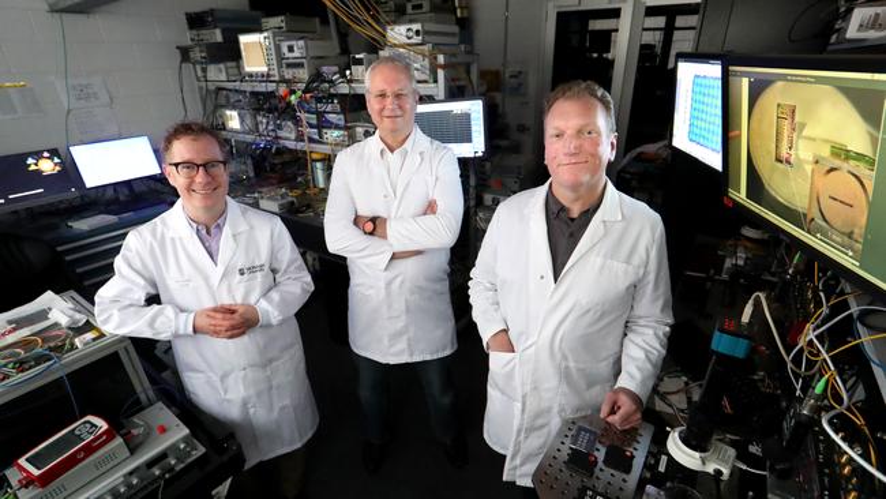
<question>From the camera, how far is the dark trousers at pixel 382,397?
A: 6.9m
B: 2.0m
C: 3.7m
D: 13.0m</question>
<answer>B</answer>
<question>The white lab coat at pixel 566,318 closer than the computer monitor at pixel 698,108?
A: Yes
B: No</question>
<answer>A</answer>
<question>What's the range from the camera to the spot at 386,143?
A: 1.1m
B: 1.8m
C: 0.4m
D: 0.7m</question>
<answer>B</answer>
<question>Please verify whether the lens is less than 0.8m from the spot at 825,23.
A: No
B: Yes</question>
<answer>A</answer>
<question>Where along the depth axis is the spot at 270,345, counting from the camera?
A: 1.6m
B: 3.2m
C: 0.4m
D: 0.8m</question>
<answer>A</answer>
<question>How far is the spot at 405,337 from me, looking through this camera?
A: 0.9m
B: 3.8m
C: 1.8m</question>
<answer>C</answer>
